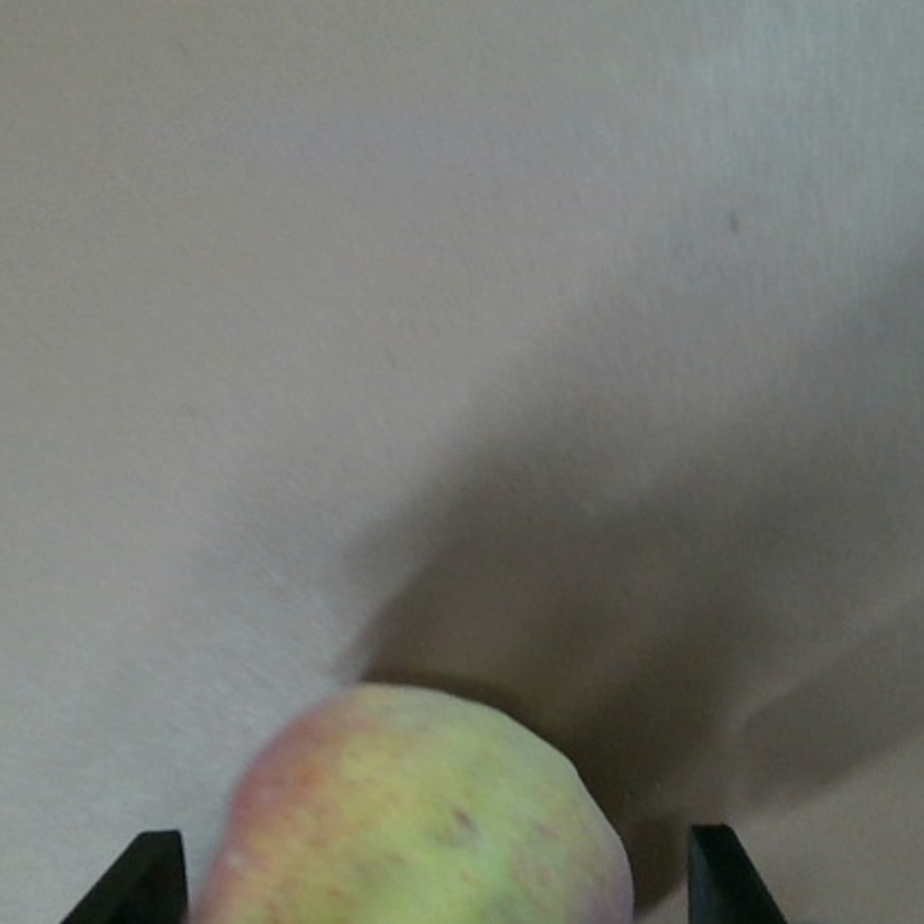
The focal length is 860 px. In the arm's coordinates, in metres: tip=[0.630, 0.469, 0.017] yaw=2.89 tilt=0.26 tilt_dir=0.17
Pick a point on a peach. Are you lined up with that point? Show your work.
Peach: at (417, 887)
Spot straight below the gripper: (438, 843)
Offset right in the image ≈ 0.008 m (as if seen from straight overhead; perspective puts the point's pixel left of the landing spot)
Offset up in the image ≈ 0.016 m (as if seen from straight overhead; perspective puts the point's pixel below the landing spot)
Image right, in the arm's axes = (cos(yaw), sin(yaw)) = (cos(2.89), sin(2.89)) = (-0.969, 0.249)
Image up, in the arm's axes = (-sin(yaw), cos(yaw)) = (-0.249, -0.969)
Move = offset right × image right + offset up × image up = 0.008 × (-0.969, 0.249) + 0.016 × (-0.249, -0.969) = (-0.012, -0.014) m
New position = tip + move = (0.630, 0.469) + (-0.012, -0.014) = (0.618, 0.455) m
Length of the move = √((-0.012)² + (-0.014)²) = 0.018 m
Lined up (within 0.02 m)? 0.018 < 0.02, so yes
